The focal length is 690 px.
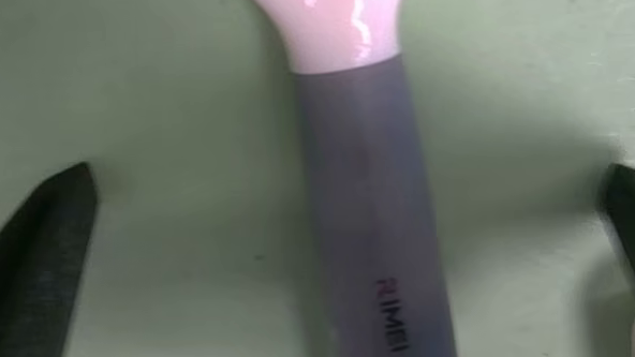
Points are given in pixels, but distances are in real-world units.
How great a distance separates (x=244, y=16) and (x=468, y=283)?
0.064m

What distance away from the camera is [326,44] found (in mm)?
104

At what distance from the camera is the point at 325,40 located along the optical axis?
0.104 metres

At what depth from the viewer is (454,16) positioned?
0.115 m

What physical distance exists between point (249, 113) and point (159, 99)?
1.6 centimetres

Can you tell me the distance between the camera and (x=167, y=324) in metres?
0.135

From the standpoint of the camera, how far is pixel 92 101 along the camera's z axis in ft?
0.392

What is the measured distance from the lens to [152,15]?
0.375 feet

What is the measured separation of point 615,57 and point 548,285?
1.72 inches

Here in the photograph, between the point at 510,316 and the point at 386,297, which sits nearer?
the point at 386,297

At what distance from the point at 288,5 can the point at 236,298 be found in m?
0.058

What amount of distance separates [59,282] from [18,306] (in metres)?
0.017

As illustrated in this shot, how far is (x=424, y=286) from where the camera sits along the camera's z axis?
111 mm

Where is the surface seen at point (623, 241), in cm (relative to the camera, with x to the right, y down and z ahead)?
(5.3, 1.1, 12.0)

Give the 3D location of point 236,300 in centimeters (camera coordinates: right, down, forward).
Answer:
(-1.6, 2.4, 13.4)

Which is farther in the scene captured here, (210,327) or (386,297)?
(210,327)

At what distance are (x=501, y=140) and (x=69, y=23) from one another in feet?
0.250

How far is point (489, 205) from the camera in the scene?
0.415 feet

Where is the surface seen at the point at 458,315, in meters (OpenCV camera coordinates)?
(0.027, 0.027, 0.135)

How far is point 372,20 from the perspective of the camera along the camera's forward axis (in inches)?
4.09

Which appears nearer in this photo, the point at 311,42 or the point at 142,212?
the point at 311,42
